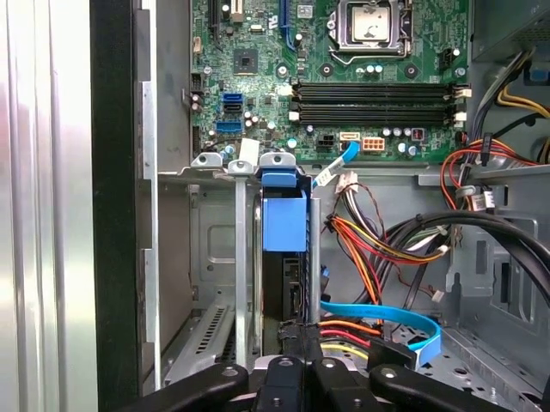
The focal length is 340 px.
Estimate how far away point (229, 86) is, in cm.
30.6
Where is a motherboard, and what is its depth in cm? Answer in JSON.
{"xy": [306, 77], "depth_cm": 30.5}
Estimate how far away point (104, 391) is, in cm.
15.4
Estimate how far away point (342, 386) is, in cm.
9.7
